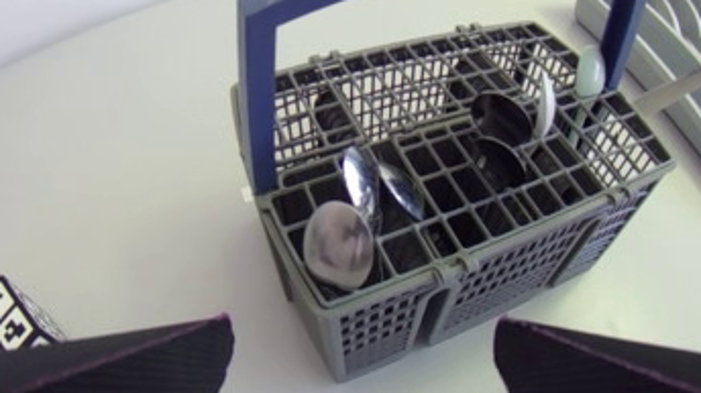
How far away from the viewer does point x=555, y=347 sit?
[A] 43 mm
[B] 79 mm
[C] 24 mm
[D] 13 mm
[B]
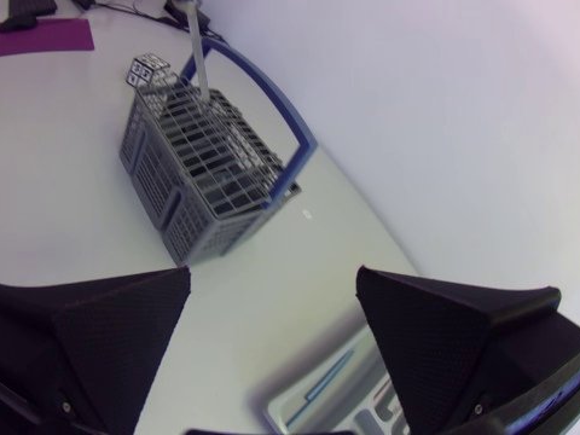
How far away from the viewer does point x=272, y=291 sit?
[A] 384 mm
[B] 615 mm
[A]
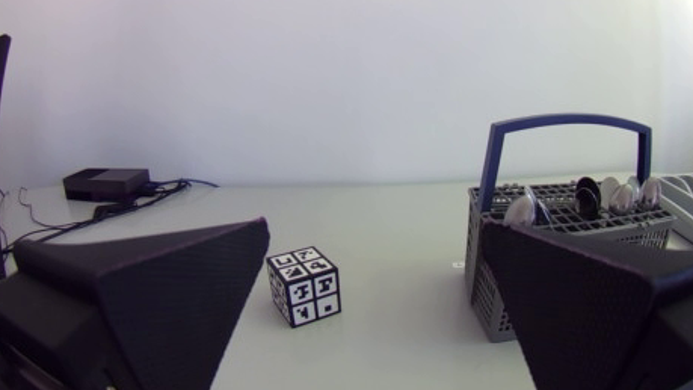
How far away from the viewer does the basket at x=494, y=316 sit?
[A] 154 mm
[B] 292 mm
[B]
